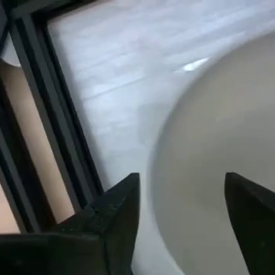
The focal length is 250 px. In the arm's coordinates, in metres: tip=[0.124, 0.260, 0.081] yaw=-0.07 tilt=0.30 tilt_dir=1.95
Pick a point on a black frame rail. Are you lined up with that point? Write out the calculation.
Black frame rail: at (58, 132)
Spot straight below the gripper: (188, 156)
Error right in the picture ≈ -0.100 m
Error up in the picture ≈ 0.020 m
Picture right, in the arm's axes = (cos(yaw), sin(yaw)) = (cos(-0.07), sin(-0.07)) = (0.998, -0.070)
Picture up, in the arm's axes = (-sin(yaw), cos(yaw)) = (0.070, 0.998)
Move = error right × picture right + error up × picture up = -0.100 × (0.998, -0.070) + 0.020 × (0.070, 0.998) = (-0.098, 0.027) m
New position = tip + move = (0.124, 0.260) + (-0.098, 0.027) = (0.026, 0.287) m
Length of the move = √((-0.098)² + 0.027²) = 0.102 m
Lined up (within 0.02 m)? 0.102 ≥ 0.02, so no
